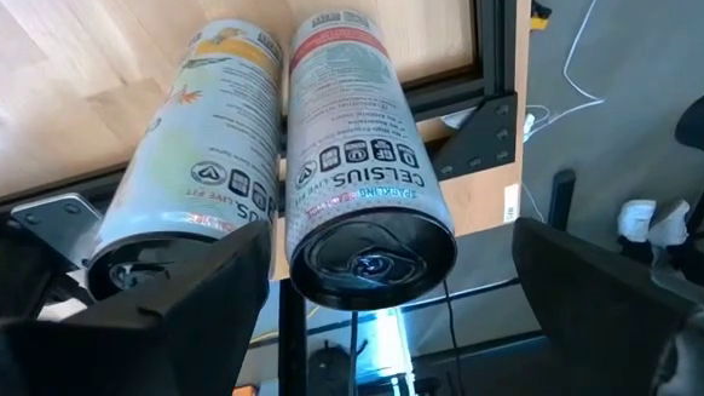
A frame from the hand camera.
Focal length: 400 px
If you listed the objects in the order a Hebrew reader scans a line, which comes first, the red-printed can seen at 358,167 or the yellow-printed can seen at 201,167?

the red-printed can

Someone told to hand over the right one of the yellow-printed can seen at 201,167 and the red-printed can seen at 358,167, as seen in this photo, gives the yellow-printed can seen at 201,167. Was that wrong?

yes

